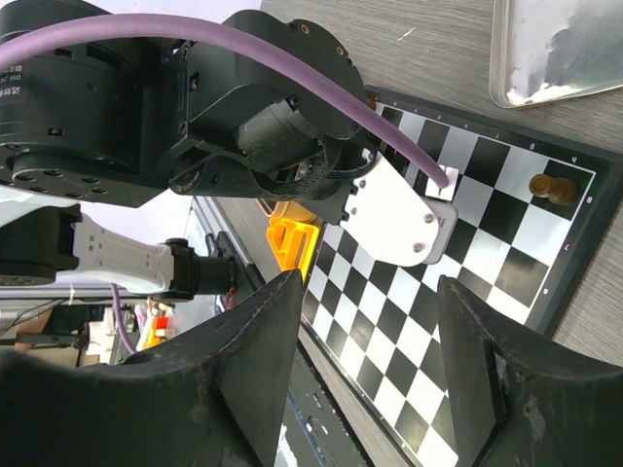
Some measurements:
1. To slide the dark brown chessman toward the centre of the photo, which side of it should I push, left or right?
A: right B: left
A
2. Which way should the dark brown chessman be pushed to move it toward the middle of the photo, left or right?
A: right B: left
B
